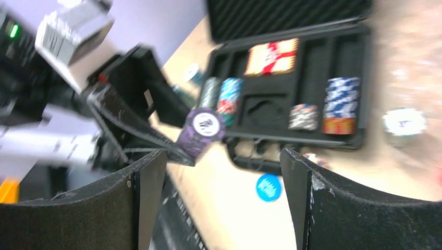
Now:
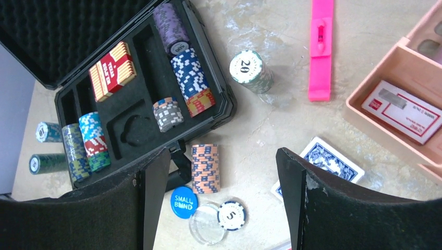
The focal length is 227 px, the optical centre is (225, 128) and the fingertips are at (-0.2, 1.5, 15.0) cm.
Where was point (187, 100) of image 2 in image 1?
[327, 118]
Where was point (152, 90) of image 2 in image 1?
[297, 92]
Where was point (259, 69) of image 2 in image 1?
[417, 131]
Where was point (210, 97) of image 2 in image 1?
[350, 126]
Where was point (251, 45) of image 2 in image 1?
[409, 101]
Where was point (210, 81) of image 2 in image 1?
[359, 114]
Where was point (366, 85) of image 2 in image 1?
out of view
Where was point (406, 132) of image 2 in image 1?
out of view
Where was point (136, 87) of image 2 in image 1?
[285, 82]
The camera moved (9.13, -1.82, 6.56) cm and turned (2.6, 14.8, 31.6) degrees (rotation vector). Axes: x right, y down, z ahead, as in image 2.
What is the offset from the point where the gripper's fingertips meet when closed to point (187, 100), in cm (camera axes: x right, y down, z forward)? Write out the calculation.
Same point in image 1: (327, 118)
Lens distortion: small
With the camera's turn undone = (327, 118) rotated by (-2.6, -14.8, -31.6) degrees = (249, 95)
Shift in x = 249 - 187 = 62 px
Pixels from centre = 249 - 225 = 24 px
Depth = (focal length * move right - pixels from centre * move ahead) / shift = (227 * 9.13 - 24 * 6.56) / 62 = (2072.51 - 157.44) / 62 = 1915.07 / 62 = 30.9 cm
Right of the camera = (x - centre x) * depth / focal length = (187 - 225) * 30.9 / 227 = -5.2 cm
Down from the camera = (y - centre y) * depth / focal length = (100 - 128) * 30.9 / 227 = -3.8 cm
From the fingertips = (right, down, depth) - fingertips = (-5.2, -3.8, 30.9) - (-0.2, 1.5, 15.0) = (-5.0, -5.3, 15.9) cm
Between the fingers? no
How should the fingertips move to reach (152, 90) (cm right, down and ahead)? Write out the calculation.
Same point in image 1: (297, 92)
Lens distortion: small
With the camera's turn undone = (297, 92) rotated by (-2.6, -14.8, -31.6) degrees = (213, 88)
Shift in x = 213 - 152 = 61 px
Pixels from centre = 213 - 225 = -12 px
Depth = (focal length * move right - pixels from centre * move ahead) / shift = (227 * 9.13 - (-12) * 6.56) / 61 = (2072.51 - (-78.72)) / 61 = 2151.23 / 61 = 35.3 cm
Right of the camera = (x - centre x) * depth / focal length = (152 - 225) * 35.3 / 227 = -11.4 cm
Down from the camera = (y - centre y) * depth / focal length = (90 - 128) * 35.3 / 227 = -5.9 cm
From the fingertips = (right, down, depth) - fingertips = (-11.4, -5.9, 35.3) - (-0.2, 1.5, 15.0) = (-11.2, -7.4, 20.3) cm
Between the fingers? no
